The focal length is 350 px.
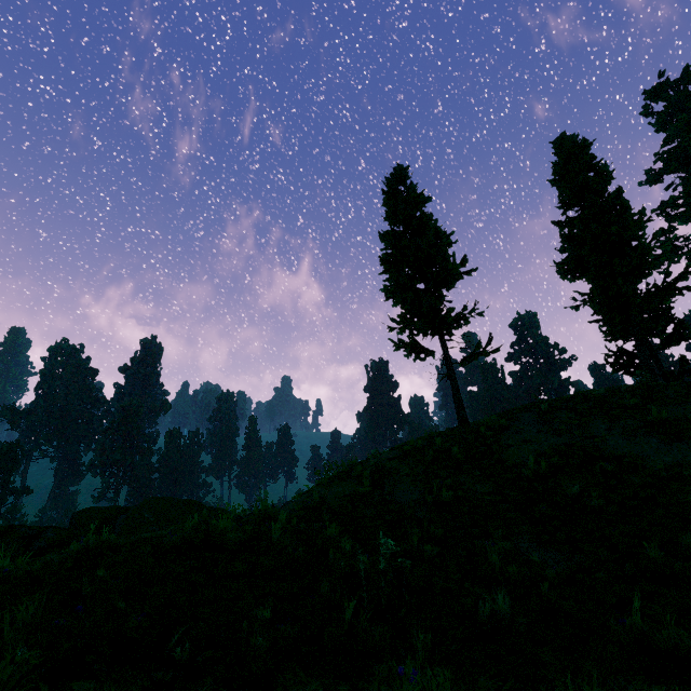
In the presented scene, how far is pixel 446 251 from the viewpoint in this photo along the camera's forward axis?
17.3 m

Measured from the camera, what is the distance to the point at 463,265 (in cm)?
1855

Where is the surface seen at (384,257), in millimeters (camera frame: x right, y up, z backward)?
(2230, 4978, -19547)

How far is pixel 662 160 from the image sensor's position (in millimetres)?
50000

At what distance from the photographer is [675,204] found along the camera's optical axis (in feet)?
146

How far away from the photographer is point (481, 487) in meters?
9.04

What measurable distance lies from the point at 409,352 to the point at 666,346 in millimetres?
17534

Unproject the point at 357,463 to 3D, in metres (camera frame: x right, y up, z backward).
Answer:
(0.48, -4.57, -13.35)

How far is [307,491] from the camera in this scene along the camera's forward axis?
12086mm

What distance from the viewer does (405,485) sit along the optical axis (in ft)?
33.0

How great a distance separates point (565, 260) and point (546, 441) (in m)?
13.7

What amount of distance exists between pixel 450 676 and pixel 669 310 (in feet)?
97.9

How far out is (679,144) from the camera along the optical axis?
5006cm

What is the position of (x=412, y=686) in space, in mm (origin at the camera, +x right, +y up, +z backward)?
(395, -1993, -2021)

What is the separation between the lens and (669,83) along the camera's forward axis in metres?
52.9
